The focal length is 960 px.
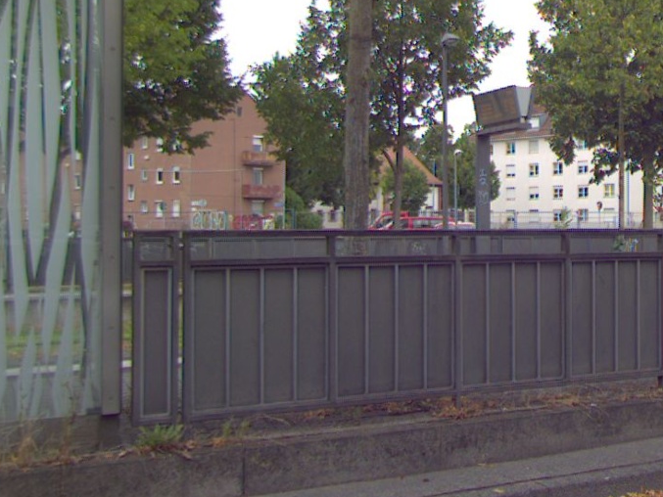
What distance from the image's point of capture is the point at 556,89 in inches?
1265

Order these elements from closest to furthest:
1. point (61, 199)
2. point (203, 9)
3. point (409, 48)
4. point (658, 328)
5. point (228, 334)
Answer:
point (61, 199) < point (228, 334) < point (658, 328) < point (203, 9) < point (409, 48)

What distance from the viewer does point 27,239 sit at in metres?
4.60

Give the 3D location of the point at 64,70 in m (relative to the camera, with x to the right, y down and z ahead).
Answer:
(-1.16, -0.77, 4.63)

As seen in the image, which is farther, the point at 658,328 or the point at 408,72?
the point at 408,72

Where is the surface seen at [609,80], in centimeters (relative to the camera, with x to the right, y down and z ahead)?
(588, -344, 1977)

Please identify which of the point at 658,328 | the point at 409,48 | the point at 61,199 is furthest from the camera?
the point at 409,48

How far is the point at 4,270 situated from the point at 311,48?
25.8 meters

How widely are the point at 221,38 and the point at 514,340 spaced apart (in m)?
25.8

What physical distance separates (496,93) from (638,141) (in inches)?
693

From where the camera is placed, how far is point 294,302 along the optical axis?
4946mm

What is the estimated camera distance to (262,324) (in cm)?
488

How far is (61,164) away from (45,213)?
0.22 meters

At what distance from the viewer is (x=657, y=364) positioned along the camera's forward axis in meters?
5.63

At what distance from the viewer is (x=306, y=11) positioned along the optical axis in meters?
30.0

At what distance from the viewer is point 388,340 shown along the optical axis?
505cm

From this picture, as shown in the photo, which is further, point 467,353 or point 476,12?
point 476,12

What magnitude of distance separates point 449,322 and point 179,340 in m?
1.38

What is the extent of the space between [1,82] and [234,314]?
55.4 inches

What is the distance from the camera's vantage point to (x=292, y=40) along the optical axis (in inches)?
1175

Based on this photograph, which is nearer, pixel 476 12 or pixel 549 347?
pixel 549 347

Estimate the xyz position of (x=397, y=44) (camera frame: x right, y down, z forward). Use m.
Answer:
(2.05, -6.04, 29.79)

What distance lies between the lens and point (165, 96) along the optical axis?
2828cm
